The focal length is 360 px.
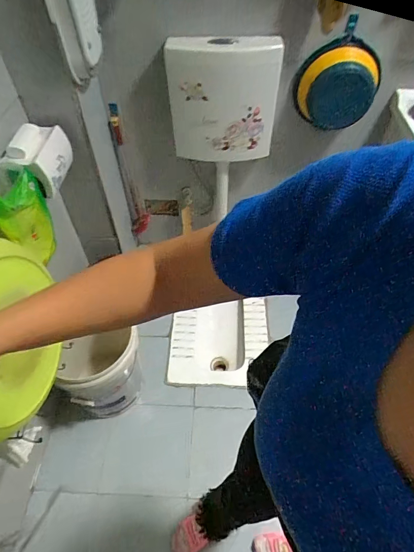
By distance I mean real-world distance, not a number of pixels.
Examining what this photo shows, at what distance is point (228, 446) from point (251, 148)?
1.140 meters

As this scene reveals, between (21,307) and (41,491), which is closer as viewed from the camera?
(21,307)

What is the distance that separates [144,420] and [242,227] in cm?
123.7

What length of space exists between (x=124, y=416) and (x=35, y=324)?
1.147 metres

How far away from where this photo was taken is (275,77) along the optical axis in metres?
1.275

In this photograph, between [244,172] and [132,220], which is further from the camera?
[132,220]

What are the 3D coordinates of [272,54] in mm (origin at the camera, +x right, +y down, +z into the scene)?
(219, -743, 1221)

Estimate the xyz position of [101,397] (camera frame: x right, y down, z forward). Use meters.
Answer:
(-0.349, 0.400, 1.202)

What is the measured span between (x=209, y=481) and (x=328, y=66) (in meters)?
1.480

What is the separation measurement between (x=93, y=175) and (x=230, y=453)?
3.794 ft

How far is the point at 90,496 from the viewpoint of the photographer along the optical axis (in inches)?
46.79

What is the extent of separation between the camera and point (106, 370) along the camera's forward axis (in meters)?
1.101

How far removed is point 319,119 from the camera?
55.34 inches

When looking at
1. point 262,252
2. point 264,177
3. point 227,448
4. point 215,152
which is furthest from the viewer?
point 264,177

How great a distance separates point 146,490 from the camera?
1225 millimetres

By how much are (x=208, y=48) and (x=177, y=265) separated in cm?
109.2

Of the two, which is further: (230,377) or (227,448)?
(230,377)

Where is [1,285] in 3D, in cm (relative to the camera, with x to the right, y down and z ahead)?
(-37.2, 1.7, 65.8)

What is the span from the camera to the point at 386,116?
55.51 inches

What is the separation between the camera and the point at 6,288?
0.667 meters

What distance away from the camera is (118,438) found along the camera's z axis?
1320 mm

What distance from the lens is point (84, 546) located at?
1.103m

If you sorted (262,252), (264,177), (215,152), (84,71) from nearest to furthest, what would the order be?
(262,252), (84,71), (215,152), (264,177)
